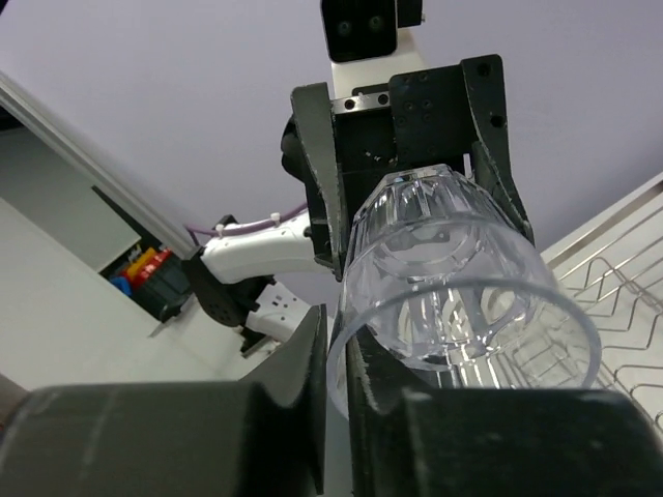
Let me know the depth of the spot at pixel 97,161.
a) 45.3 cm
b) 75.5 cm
b

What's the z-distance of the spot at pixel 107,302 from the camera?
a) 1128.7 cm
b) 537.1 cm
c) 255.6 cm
c

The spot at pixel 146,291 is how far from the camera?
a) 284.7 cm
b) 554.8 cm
a

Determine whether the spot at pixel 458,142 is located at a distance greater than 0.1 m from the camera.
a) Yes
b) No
a

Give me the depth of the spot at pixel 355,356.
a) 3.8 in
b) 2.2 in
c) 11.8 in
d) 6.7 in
a

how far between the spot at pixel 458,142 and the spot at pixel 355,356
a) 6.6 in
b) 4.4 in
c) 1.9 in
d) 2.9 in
a

